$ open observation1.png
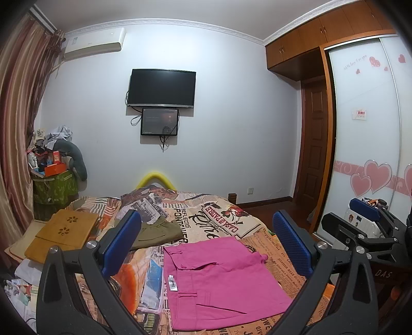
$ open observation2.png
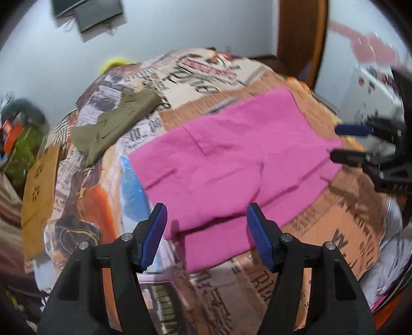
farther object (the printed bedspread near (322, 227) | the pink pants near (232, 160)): pink pants
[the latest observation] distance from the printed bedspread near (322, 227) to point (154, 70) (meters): 0.73
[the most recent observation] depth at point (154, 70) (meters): 0.56
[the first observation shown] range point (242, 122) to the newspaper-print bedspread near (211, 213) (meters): 1.41
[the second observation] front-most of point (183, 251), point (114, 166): point (183, 251)
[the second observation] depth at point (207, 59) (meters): 0.52
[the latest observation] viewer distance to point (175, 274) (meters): 0.13
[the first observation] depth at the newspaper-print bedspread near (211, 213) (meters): 0.85
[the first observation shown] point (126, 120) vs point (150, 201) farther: point (126, 120)
